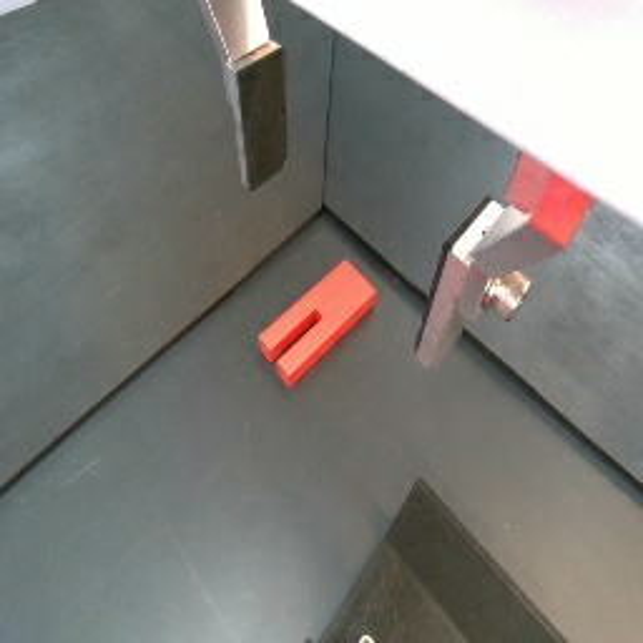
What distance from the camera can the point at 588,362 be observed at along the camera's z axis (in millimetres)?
291

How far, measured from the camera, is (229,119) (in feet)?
1.154

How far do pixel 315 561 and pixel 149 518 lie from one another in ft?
0.390

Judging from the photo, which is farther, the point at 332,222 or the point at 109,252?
the point at 332,222

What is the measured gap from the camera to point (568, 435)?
302 millimetres

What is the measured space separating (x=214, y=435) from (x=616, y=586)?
286 millimetres

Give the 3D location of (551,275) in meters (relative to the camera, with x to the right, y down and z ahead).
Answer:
(0.185, -0.029, 0.304)

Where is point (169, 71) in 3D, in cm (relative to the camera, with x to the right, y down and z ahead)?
(-12.0, -15.7, 32.4)

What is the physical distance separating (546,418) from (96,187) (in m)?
0.376

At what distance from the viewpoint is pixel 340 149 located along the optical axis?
0.400 m

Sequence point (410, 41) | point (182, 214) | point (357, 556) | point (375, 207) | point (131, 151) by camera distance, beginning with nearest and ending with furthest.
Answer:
point (410, 41), point (357, 556), point (131, 151), point (182, 214), point (375, 207)

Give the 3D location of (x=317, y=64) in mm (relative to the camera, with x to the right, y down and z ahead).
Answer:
(4, -198, 398)

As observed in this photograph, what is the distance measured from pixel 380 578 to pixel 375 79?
12.95 inches

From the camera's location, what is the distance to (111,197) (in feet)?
1.004

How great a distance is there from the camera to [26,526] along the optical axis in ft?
0.898

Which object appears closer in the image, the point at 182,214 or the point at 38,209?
the point at 38,209

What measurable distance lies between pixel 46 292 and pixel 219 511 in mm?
175

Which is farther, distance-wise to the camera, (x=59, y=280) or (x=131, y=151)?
(x=131, y=151)

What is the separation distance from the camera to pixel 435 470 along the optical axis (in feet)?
0.953

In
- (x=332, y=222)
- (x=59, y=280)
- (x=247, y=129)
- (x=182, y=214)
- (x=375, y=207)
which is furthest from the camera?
(x=332, y=222)

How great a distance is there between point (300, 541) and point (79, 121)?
28.2cm

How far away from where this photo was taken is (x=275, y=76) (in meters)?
0.130

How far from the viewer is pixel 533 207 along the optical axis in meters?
0.089
